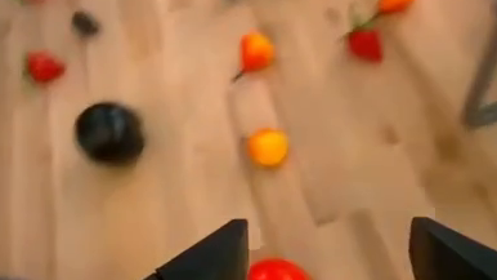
Of the red strawberry near <45, 69> and the small orange fruit near <268, 143>, the one nearer the lens is the small orange fruit.
The small orange fruit near <268, 143> is roughly 3.3 cm across.
The estimated width of the dark round fruit near <108, 124> is 5.5 cm.
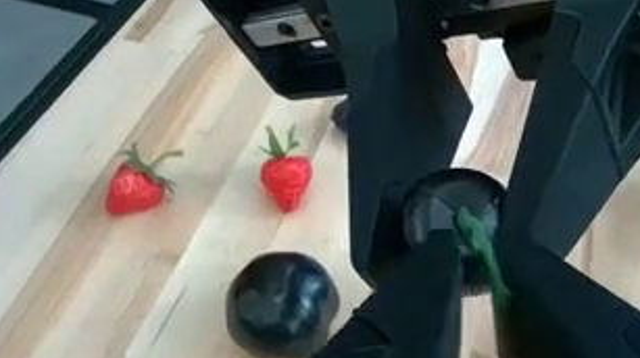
The dark fruit near <282, 290> is roughly 5.6 cm across.
